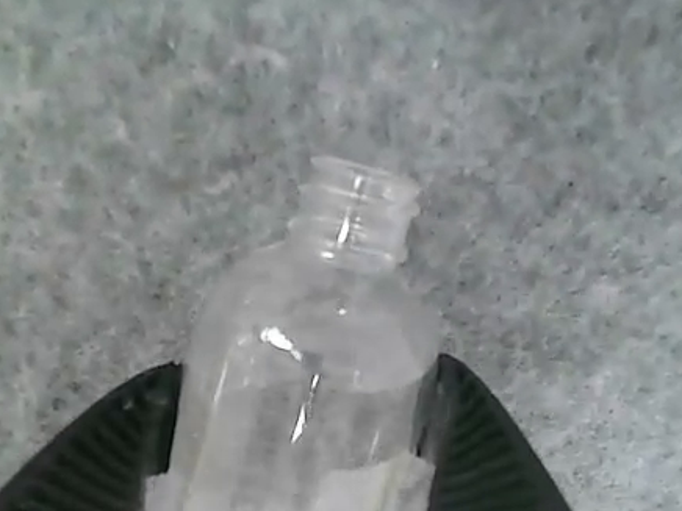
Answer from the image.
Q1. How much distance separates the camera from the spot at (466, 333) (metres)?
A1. 0.173

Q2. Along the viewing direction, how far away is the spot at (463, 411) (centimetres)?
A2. 12.1

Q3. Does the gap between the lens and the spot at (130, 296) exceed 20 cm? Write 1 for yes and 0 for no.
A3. 0

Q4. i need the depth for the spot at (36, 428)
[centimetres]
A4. 14.6

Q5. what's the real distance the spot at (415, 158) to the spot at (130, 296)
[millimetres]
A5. 68

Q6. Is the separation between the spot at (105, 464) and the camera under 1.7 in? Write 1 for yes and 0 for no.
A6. 0

